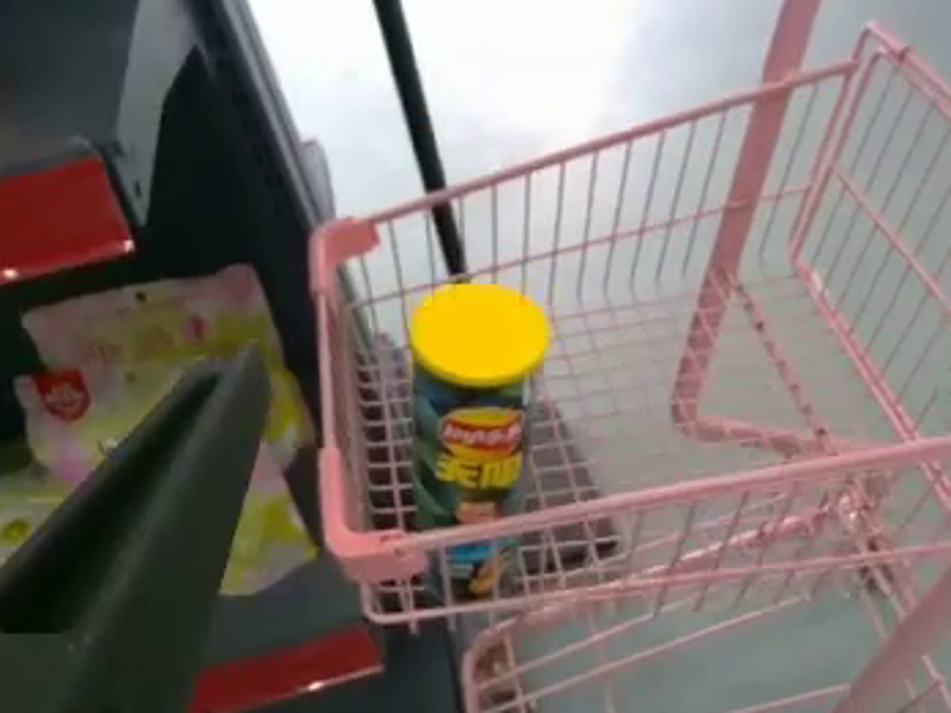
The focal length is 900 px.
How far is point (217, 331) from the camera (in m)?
0.685
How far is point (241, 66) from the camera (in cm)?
65.1
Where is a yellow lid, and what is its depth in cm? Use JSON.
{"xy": [479, 326], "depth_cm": 43.9}
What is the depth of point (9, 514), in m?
0.758
